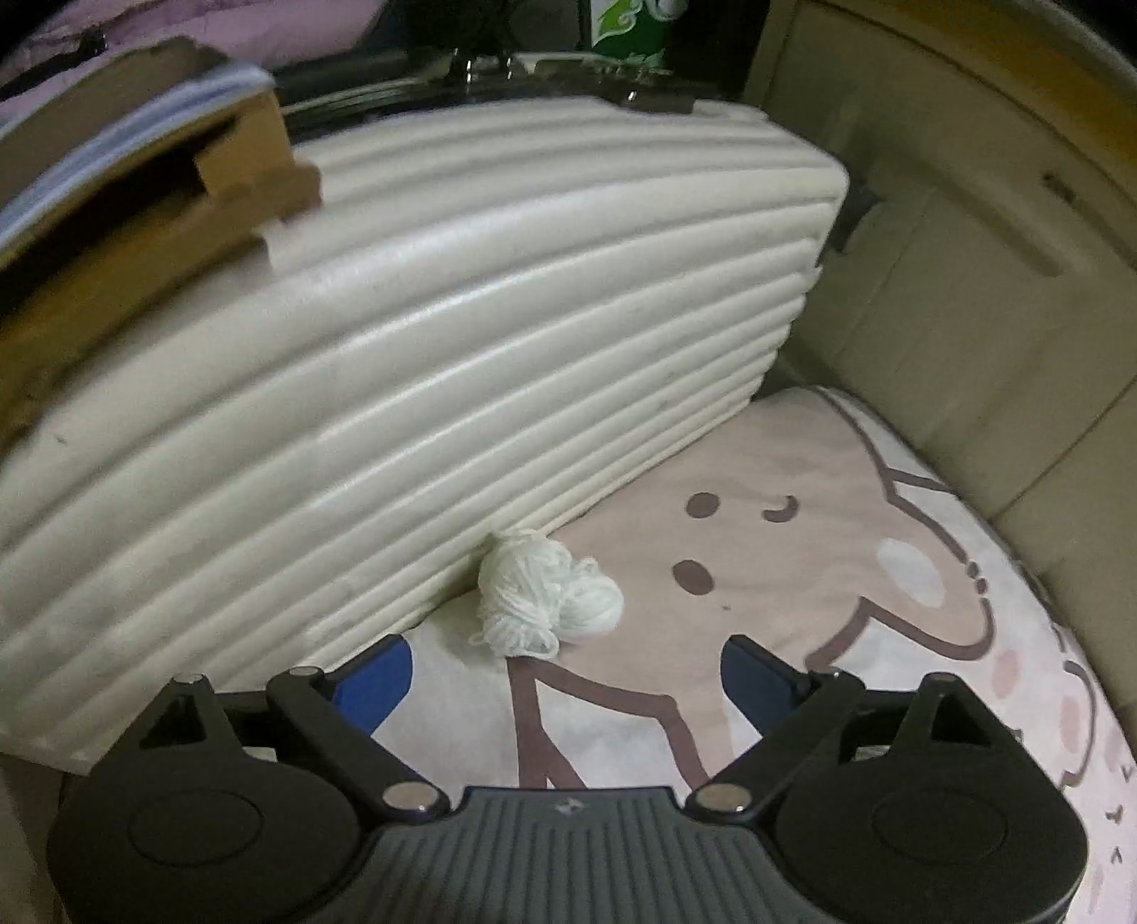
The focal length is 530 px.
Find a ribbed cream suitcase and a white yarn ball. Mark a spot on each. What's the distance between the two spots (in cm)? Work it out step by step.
Ribbed cream suitcase: pixel (427, 369), depth ≈ 14.2 cm
White yarn ball: pixel (544, 605), depth ≈ 22.3 cm
Difference across the image ≈ 8.4 cm
Depth difference = 22.3 − 14.2 = 8.1 cm
Distance = √(difference across the image² + depth difference²) = √(8.4² + 8.1²) = 11.7 cm
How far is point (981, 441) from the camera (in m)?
0.33
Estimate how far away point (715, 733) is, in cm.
23.5
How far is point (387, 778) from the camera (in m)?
0.06
